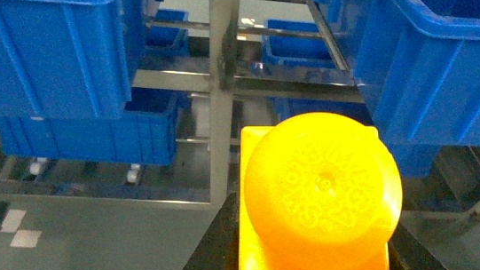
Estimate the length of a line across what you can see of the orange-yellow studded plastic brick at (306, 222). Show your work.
Physical span: about 3.2 cm
Opposite edges: (240, 221), (395, 225)
Span in pixels = sqrt((395 - 240)^2 + (225 - 221)^2) = 155 px
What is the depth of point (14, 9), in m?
0.324
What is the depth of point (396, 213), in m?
0.067
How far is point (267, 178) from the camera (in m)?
0.067
